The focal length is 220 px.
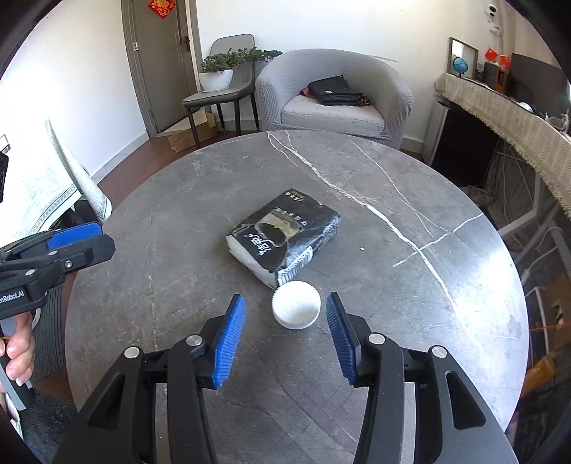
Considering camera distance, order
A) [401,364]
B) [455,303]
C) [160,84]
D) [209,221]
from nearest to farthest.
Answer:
[401,364] → [455,303] → [209,221] → [160,84]

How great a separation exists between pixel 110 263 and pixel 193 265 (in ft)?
0.330

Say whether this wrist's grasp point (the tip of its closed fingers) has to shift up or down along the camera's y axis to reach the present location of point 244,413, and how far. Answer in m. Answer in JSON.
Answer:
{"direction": "down", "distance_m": 0.063}

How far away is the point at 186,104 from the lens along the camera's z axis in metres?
1.051

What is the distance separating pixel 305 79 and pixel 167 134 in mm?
1564

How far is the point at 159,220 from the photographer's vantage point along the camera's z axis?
0.202 meters

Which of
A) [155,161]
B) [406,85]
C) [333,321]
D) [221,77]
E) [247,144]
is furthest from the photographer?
[155,161]

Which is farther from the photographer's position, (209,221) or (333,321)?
(209,221)

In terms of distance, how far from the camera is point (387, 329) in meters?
0.124

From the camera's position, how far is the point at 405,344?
11.6cm

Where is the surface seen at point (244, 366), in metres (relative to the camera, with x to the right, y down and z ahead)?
(-0.024, 0.076, 0.115)

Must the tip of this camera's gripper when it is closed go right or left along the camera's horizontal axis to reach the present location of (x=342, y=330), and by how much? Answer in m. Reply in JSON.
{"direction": "right", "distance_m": 0.025}

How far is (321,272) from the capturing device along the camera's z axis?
15.6 cm

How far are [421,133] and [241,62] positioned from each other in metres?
1.317

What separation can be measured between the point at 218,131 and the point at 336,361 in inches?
74.43

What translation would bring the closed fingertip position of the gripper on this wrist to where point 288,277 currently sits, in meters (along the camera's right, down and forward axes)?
(0.001, -0.012, 0.012)

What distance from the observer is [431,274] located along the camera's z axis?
0.485 feet

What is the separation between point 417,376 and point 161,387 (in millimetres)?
144

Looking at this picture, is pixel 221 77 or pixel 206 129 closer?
pixel 221 77

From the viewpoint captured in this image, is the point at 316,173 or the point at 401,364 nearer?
the point at 401,364

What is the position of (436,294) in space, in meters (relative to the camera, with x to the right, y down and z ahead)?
(0.117, 0.042, 0.136)

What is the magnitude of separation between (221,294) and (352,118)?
955mm

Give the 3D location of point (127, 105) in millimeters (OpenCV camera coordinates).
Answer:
(-1534, -1312, 1405)

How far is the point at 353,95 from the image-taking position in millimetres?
910

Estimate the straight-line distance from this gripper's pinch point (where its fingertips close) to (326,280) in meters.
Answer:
0.037

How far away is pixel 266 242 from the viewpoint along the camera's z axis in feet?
0.478

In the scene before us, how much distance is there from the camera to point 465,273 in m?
0.145
